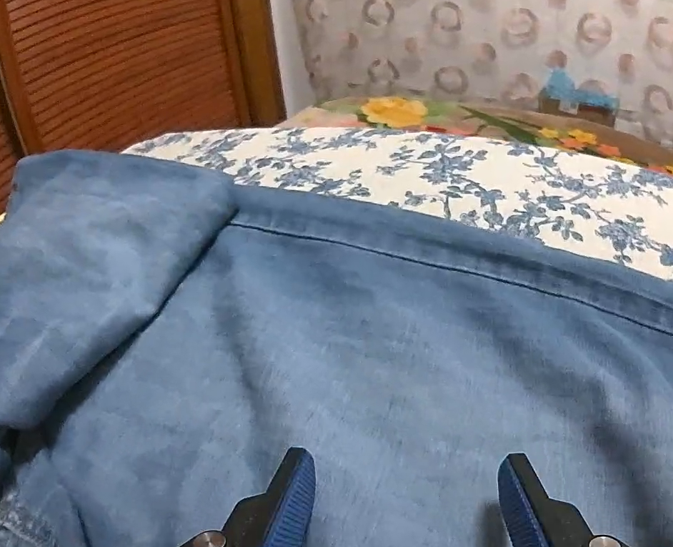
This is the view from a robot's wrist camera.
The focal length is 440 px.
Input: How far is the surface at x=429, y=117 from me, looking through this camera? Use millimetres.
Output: Roughly 1245 millimetres.
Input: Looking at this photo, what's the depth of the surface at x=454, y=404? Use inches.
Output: About 5.7 inches from the camera.
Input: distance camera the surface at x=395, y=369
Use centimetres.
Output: 16.2 centimetres or so.
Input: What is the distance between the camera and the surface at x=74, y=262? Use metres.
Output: I'd say 0.227 metres.
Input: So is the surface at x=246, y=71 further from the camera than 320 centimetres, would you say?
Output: no
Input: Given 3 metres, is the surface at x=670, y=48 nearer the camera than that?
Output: yes
